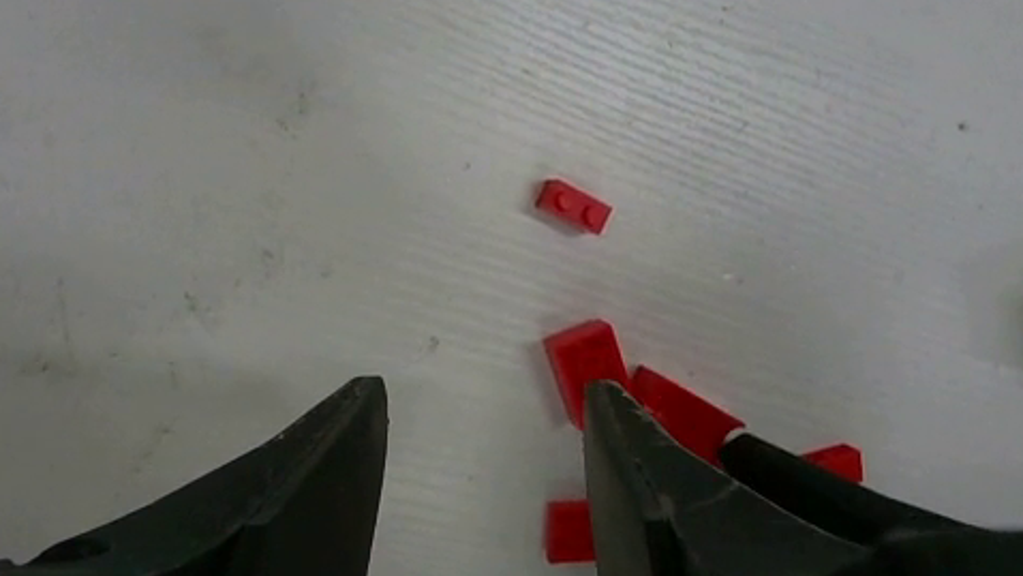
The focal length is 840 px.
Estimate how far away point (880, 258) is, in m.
0.237
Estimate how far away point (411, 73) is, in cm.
19.7
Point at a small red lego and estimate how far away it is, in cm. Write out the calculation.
Pixel: (563, 202)
Opposite edges: (539, 189), (606, 222)
Apparent size = sqrt((606 - 539)^2 + (222 - 189)^2) = 75 px
Actual size: about 1.8 cm
Depth = focal length * actual size / apparent size = 840 * 1.8 / 75 = 20.2 cm
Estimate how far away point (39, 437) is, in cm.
18.7
